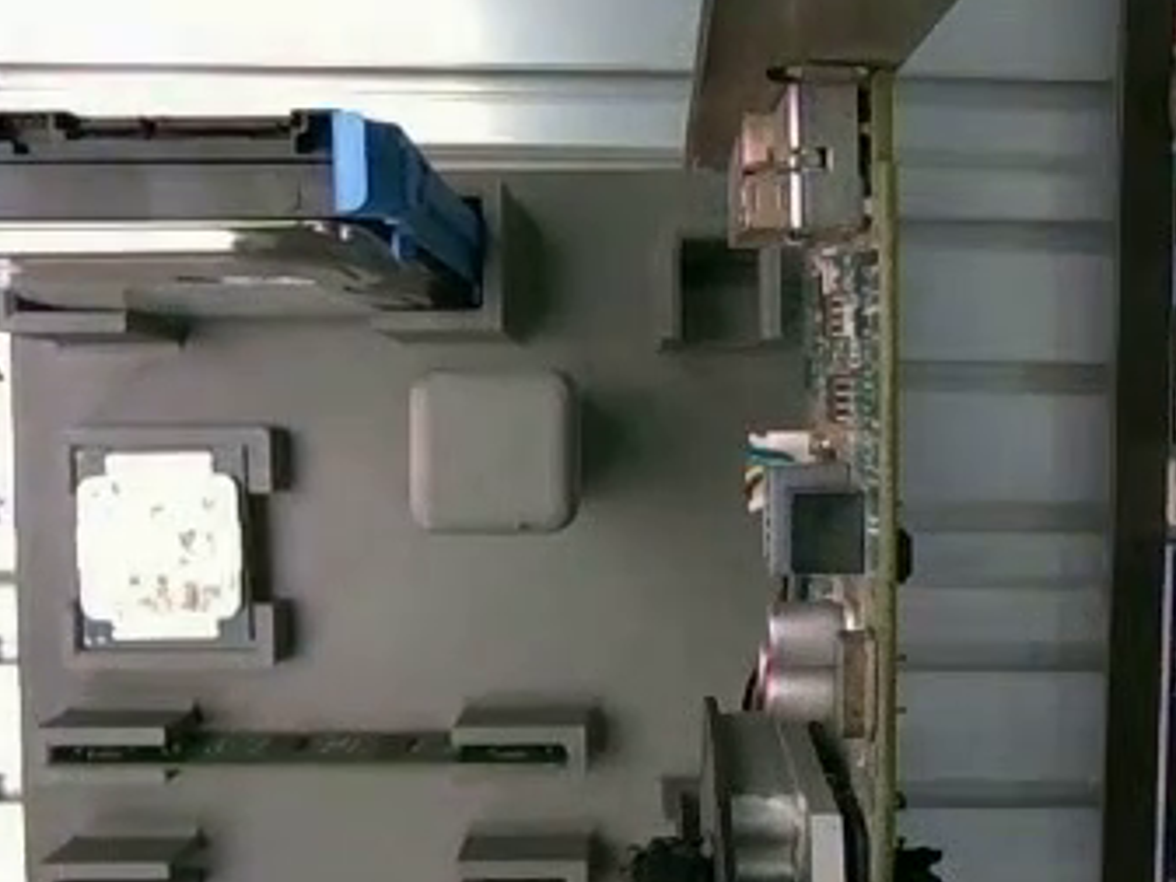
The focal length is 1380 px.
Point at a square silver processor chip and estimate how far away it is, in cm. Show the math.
Position in the image: (155, 509)
Edges: (161, 453), (161, 642)
Span in pixels = 642 − 453 = 189 px
Actual span ≈ 5.1 cm
Distance from the camera = focal length × actual span ÷ span in pixels = 1380 × 5.1 ÷ 189 = 37.2 cm
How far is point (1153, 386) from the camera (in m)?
0.373
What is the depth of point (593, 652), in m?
0.386
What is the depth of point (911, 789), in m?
0.396
